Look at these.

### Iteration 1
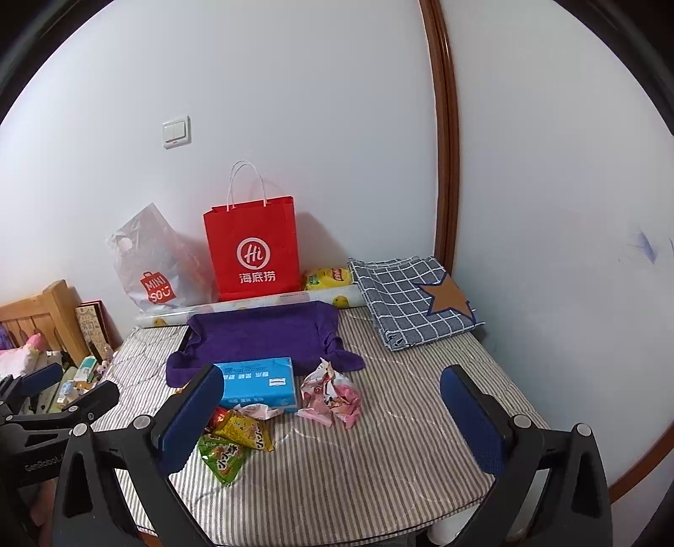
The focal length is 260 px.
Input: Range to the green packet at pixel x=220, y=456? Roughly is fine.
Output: I'd estimate 28 cm.
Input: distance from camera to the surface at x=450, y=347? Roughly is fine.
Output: 52 cm from the camera.
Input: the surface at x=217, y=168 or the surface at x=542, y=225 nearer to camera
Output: I'd say the surface at x=542, y=225.
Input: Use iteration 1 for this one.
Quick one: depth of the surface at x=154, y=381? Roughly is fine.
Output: Its depth is about 43 cm.
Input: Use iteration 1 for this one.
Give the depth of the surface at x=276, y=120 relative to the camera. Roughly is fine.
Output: About 59 cm.

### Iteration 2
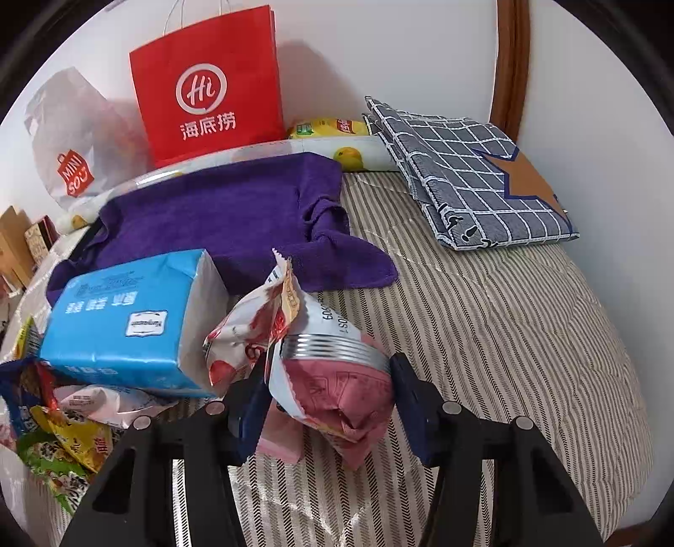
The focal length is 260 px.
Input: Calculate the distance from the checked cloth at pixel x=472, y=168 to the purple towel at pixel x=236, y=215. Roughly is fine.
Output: roughly 31 cm

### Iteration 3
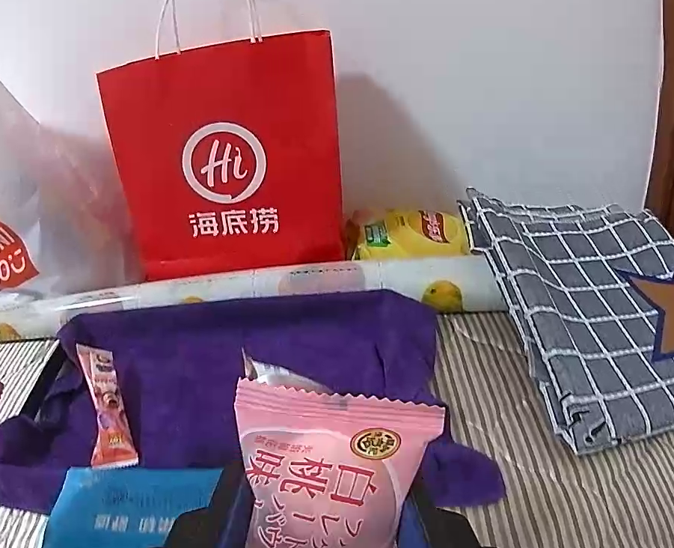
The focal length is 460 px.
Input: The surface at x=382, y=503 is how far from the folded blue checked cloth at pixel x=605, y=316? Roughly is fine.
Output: About 38 cm.

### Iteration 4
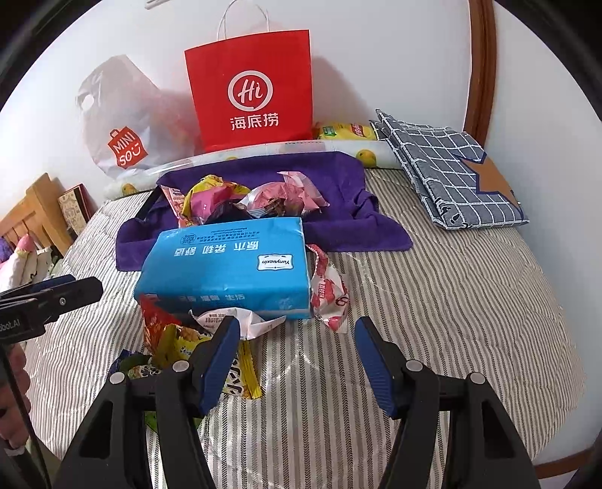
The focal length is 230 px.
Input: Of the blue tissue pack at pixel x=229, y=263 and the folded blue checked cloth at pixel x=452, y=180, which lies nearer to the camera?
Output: The blue tissue pack is closer.

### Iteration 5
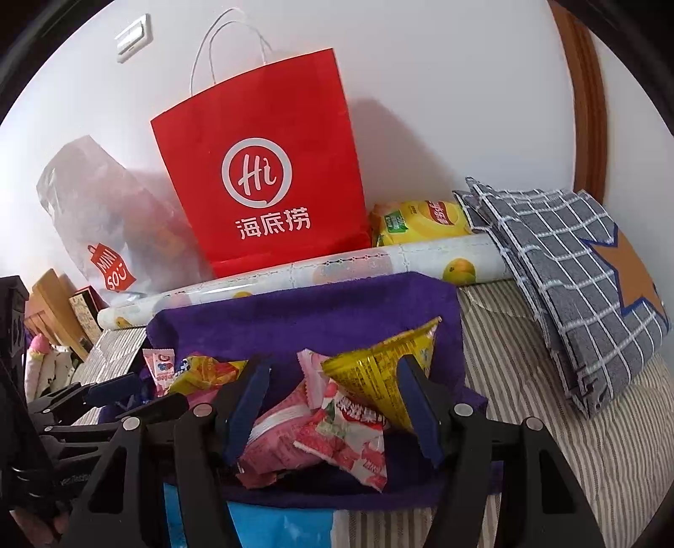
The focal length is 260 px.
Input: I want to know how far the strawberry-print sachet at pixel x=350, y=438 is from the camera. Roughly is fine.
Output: 13 cm from the camera.
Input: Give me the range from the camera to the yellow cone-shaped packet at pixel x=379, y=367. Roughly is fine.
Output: I'd say 14 cm.

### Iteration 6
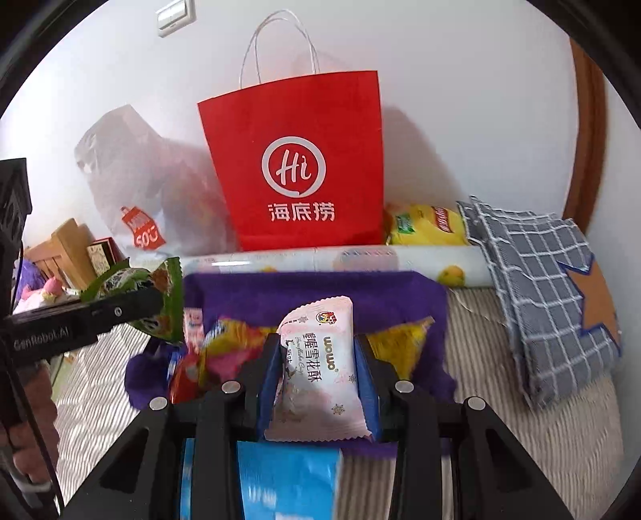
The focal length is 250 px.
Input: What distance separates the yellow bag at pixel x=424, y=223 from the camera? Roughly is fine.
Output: 36 cm from the camera.
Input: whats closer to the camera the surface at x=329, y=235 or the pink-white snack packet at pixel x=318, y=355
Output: I'd say the pink-white snack packet at pixel x=318, y=355.
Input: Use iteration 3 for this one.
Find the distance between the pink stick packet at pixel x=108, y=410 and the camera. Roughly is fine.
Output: I'd say 33 cm.
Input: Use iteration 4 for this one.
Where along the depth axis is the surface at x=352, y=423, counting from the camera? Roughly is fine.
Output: About 14 cm.
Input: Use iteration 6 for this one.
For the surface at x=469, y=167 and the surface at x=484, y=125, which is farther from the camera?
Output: The surface at x=469, y=167, I'd say.
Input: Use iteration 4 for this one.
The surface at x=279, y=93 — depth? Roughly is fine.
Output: 34 cm, roughly.
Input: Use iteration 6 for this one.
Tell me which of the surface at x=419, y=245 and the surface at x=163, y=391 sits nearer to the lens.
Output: The closer one is the surface at x=163, y=391.
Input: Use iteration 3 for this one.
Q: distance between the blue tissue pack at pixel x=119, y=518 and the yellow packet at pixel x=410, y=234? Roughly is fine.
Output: Looks like 42 cm.
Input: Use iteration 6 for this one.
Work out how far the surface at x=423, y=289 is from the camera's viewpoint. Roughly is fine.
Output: The camera is 28 cm from the surface at x=423, y=289.
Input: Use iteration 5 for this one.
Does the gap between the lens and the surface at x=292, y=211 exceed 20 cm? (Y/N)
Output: Y
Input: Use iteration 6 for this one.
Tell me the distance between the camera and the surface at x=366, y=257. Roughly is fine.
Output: Its depth is about 31 cm.
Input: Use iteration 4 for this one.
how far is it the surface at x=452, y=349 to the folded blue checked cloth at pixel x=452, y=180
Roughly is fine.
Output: Looks like 29 cm.
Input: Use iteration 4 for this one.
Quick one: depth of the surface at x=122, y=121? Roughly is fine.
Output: Around 29 cm.
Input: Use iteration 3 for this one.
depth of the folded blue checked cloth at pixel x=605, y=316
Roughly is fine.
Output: About 39 cm from the camera.
